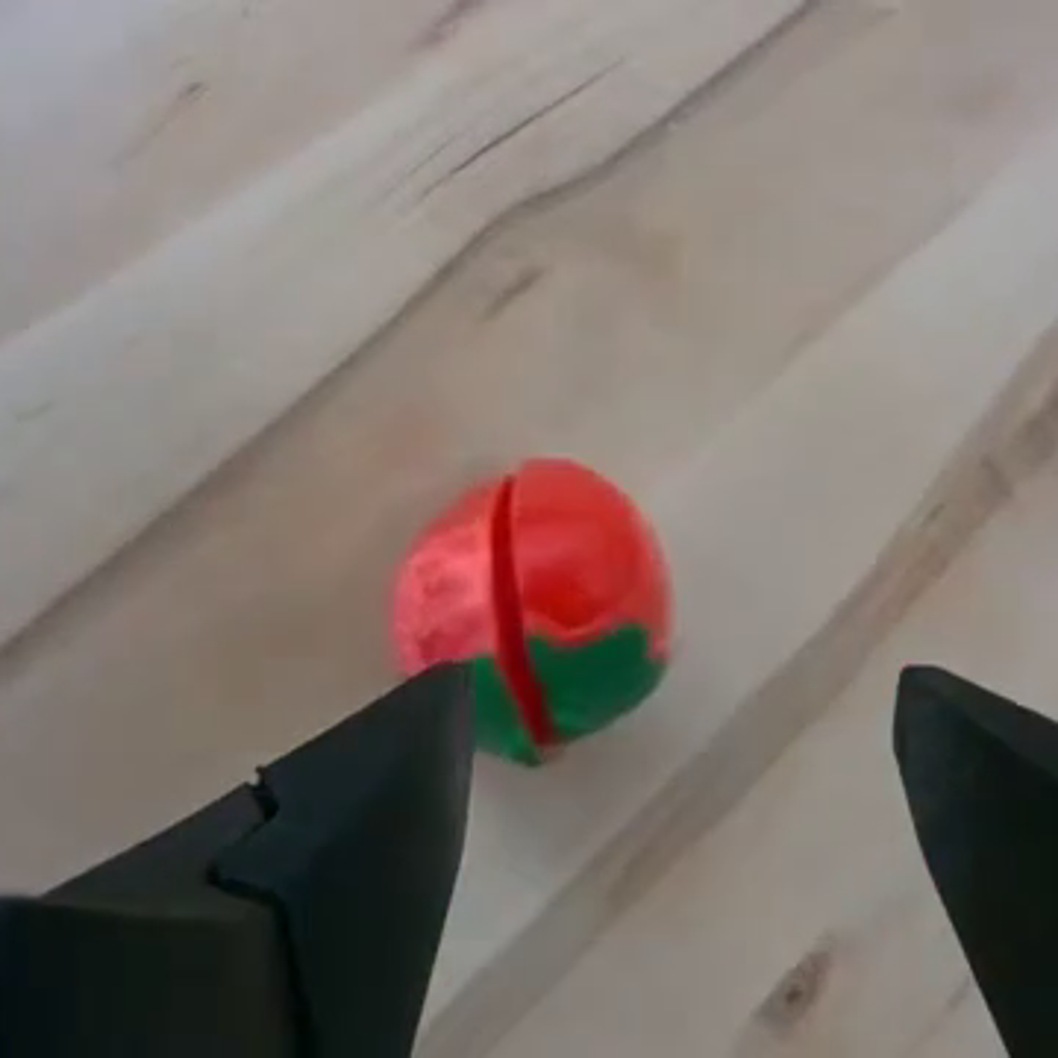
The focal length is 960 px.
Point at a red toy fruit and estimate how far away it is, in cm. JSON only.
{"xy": [530, 601], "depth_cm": 13.4}
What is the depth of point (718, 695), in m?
0.184
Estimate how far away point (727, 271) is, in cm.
19.3
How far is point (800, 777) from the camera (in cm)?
18.7
